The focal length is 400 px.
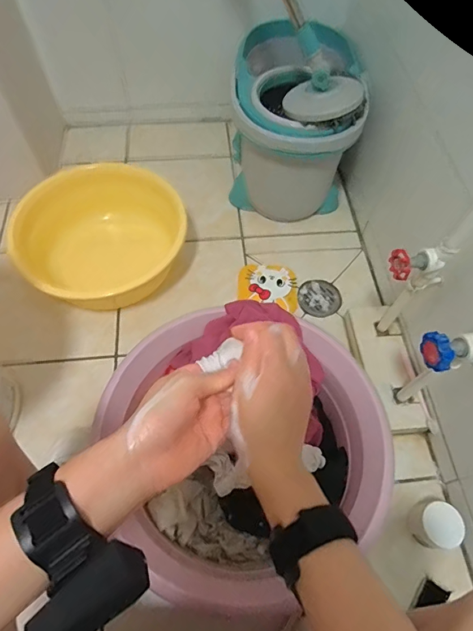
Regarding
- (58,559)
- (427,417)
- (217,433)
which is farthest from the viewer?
(427,417)

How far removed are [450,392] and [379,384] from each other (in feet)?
0.446

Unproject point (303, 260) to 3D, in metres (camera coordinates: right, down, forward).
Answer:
(0.172, -0.140, 1.030)

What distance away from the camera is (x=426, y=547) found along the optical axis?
688mm

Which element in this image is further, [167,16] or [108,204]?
[167,16]

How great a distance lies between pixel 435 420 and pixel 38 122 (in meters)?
1.645

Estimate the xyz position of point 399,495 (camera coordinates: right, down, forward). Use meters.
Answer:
(0.313, 0.346, 0.771)

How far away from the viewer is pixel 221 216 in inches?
42.47

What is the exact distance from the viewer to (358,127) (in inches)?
33.41

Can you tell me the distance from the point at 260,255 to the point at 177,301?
0.244 m

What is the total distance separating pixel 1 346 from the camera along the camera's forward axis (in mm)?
899

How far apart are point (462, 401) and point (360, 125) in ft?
1.925

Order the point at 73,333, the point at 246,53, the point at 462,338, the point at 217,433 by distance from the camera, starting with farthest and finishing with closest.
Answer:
1. the point at 246,53
2. the point at 73,333
3. the point at 462,338
4. the point at 217,433

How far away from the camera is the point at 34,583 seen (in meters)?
0.257

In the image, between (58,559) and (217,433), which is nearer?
(58,559)

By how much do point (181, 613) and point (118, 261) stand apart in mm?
784

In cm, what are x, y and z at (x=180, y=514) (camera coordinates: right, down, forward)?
(-8.8, 31.3, 63.4)

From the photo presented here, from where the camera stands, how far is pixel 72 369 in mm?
854

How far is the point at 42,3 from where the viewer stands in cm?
104.7

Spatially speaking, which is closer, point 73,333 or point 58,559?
point 58,559

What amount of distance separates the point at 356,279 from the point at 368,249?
0.099 m

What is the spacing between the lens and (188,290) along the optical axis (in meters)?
0.966

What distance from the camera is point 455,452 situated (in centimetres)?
71.6
